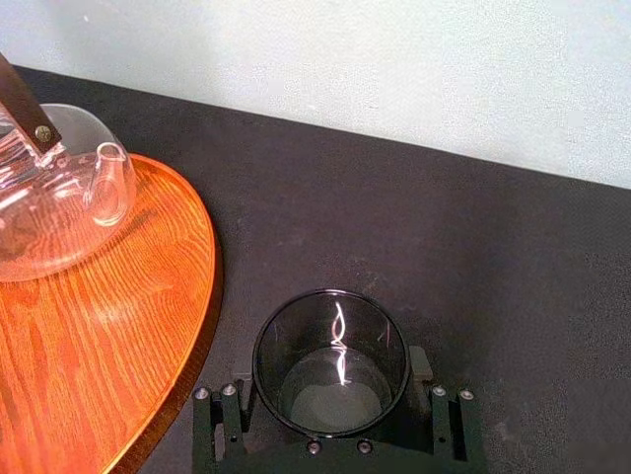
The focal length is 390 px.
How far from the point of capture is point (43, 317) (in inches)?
10.22

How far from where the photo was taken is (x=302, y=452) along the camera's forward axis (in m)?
0.123

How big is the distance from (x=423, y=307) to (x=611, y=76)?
0.627 ft

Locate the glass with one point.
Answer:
(330, 360)

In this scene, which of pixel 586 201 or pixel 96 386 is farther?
pixel 586 201

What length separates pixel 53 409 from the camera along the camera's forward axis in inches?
8.50

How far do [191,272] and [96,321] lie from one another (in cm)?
6.8

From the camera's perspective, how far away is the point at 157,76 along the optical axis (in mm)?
456

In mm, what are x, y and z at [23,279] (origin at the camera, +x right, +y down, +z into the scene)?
(-208, 26, 271)

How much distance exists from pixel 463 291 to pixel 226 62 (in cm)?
31.8

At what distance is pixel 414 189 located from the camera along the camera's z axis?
0.993ft

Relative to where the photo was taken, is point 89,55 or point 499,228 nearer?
point 499,228

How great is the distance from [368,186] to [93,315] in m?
0.219

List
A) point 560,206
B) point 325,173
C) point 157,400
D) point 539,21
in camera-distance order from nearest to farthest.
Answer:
point 157,400 → point 539,21 → point 560,206 → point 325,173

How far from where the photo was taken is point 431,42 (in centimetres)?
28.2

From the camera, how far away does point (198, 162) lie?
1.190 feet

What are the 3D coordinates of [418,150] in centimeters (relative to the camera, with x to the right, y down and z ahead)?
(8.6, -7.9, 33.3)

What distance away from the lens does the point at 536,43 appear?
9.93 inches
